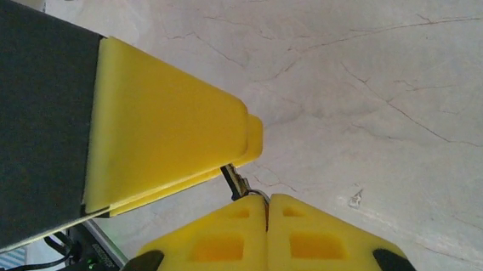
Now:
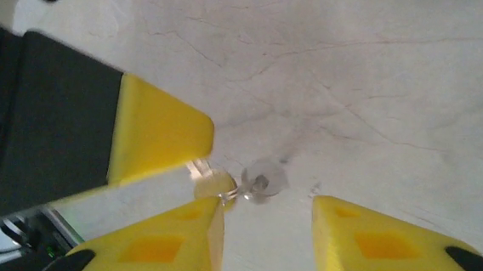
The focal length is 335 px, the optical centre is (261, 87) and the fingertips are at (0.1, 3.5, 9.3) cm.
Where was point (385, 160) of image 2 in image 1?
[440, 163]
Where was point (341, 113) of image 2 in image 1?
[382, 109]
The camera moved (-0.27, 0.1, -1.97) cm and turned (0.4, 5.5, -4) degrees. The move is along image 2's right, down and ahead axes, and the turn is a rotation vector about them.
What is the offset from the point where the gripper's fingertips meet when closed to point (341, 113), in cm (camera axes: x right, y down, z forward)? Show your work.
Same point in image 1: (382, 109)
Lens distortion: small
Corrected for the turn = (382, 109) rotated by (-0.4, -5.5, 4) degrees = (345, 118)
Parallax in y = 118 − 113 = 5 px, too small to triangulate
Depth by eye ≈ 18.4 cm
Right of the camera = (x − centre x) × depth / focal length = (341 − 261) × 18.4 / 335 = 4.4 cm
Down from the camera = (y − centre y) × depth / focal length = (113 − 87) × 18.4 / 335 = 1.4 cm
Offset = (right, down, depth) − fingertips = (4.4, 1.4, 18.4) − (0.1, 3.5, 9.3) = (4.3, -2.1, 9.1) cm
Is that point where the fingertips would close? no
